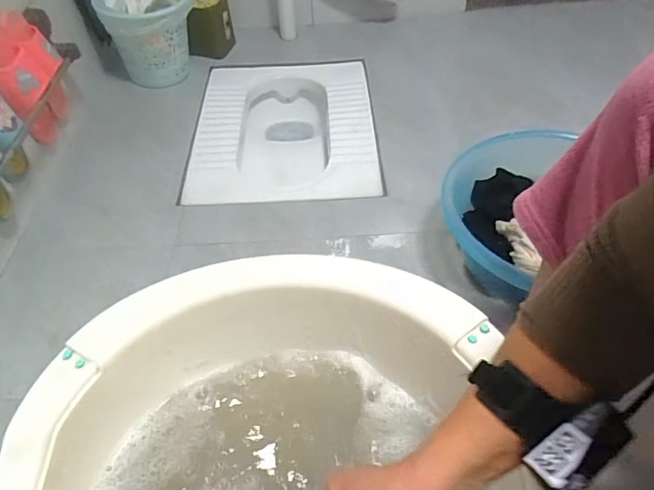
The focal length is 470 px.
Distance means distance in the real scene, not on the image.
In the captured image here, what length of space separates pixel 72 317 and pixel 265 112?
0.785 meters

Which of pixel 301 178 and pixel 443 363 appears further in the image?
pixel 301 178

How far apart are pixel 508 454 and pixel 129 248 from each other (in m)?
0.765

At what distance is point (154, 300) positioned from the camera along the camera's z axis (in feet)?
1.796

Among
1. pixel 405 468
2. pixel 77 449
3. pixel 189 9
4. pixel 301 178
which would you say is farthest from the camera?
pixel 189 9

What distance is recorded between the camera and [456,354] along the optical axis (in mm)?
500

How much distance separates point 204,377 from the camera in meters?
0.587

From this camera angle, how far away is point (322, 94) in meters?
1.392

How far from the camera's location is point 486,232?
819 millimetres

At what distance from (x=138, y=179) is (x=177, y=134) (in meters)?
0.196

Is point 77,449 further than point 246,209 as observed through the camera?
No

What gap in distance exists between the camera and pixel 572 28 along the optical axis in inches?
58.25

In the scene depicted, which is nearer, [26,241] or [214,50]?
[26,241]

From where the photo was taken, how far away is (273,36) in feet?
4.908

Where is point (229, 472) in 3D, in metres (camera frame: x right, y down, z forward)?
(-0.107, 0.249, 0.513)

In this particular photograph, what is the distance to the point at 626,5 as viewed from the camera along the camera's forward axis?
147.1 cm

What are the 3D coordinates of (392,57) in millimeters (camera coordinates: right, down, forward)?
(204, -588, 1482)

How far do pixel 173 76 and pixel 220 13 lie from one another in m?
0.230

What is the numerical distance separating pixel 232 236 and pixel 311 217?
0.159 m

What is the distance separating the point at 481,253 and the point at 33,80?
0.884m

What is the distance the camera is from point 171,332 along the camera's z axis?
53.8 centimetres

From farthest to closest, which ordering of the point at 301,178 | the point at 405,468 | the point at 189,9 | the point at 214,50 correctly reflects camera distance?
the point at 214,50 > the point at 189,9 > the point at 301,178 > the point at 405,468

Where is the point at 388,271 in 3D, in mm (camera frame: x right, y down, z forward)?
(74, 32, 569)
